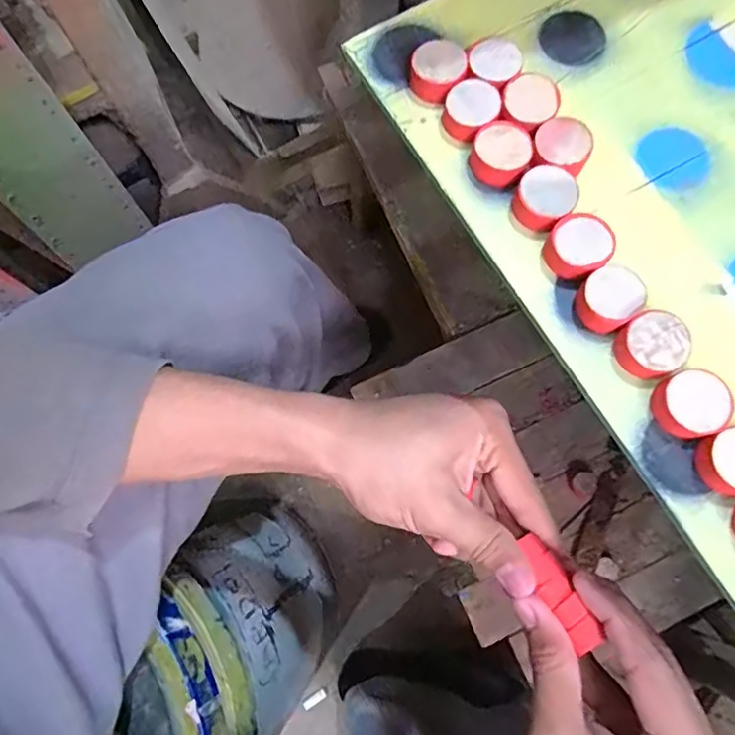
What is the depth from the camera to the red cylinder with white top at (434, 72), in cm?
22.7
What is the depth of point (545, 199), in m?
0.206
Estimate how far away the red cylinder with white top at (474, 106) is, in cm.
22.3
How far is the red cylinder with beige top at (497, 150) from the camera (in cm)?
21.8
